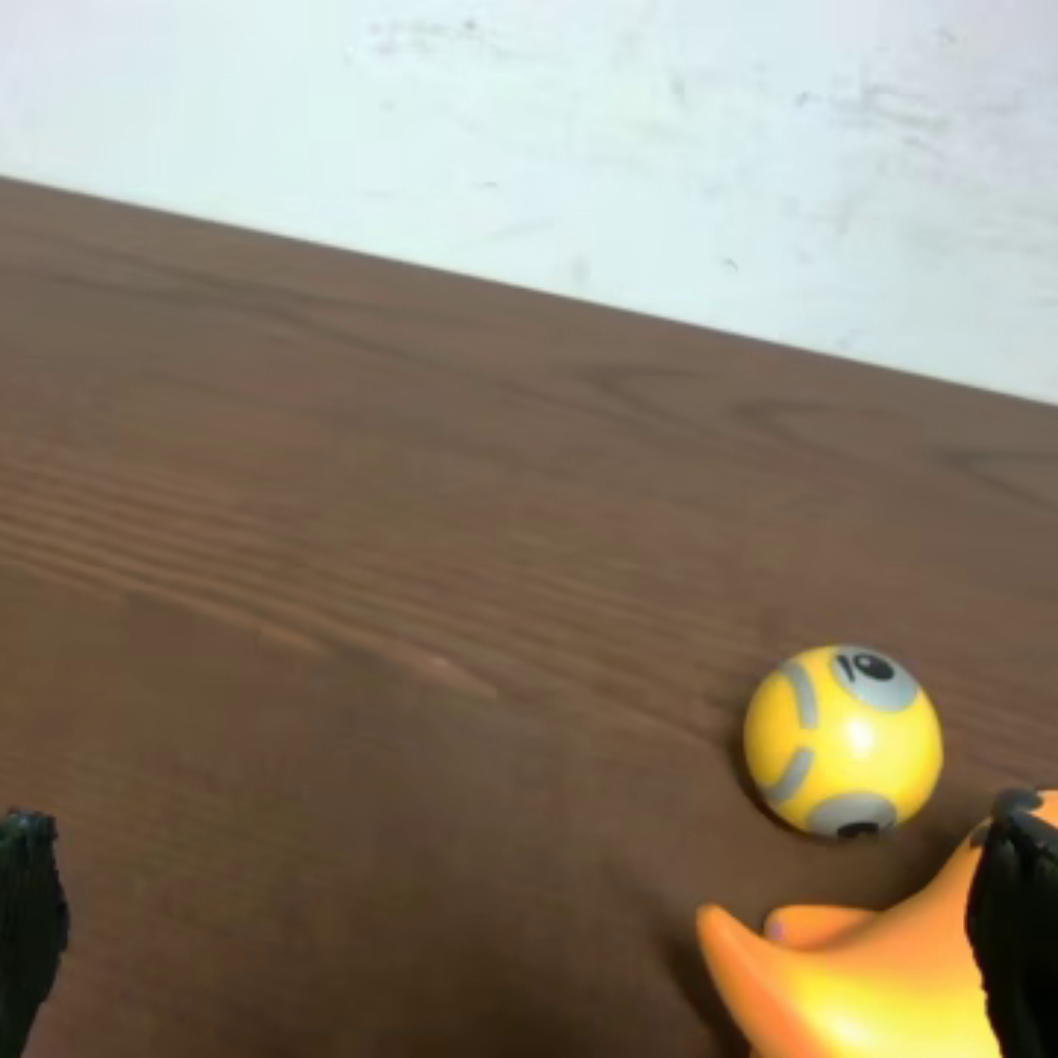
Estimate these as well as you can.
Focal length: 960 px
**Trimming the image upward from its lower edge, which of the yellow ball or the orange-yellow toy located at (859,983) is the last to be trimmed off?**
the yellow ball

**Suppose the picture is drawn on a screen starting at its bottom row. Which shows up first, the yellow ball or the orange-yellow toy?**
the orange-yellow toy

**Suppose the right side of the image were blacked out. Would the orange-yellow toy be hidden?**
yes

